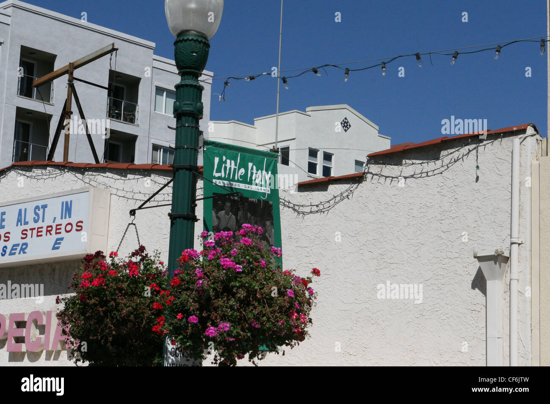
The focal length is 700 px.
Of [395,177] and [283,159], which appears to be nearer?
[395,177]

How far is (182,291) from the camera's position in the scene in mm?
7066

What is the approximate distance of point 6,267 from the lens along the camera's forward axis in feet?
47.5

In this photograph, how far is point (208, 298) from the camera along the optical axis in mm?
7059

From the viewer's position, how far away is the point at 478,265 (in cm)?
929

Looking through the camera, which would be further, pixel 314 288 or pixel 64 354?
pixel 64 354

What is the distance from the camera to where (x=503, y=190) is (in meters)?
9.21

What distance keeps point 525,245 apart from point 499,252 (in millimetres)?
352

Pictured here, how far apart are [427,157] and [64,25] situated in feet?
89.1

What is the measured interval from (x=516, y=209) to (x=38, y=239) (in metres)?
9.14

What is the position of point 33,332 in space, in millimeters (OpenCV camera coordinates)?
(-4685, 2542, 13516)

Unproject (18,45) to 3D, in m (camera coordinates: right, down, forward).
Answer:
(-11.63, -7.11, 31.56)

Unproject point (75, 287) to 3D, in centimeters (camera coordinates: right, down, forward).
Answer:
(-267, 115, 930)

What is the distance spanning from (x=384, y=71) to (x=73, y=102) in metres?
22.9

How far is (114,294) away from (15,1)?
2648 centimetres

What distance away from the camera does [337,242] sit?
36.0 feet

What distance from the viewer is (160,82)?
37406 millimetres

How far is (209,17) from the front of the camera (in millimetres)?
6930

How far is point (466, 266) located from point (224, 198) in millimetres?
3473

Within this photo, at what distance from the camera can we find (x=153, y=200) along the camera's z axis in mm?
12992

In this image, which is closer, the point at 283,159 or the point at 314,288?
the point at 314,288
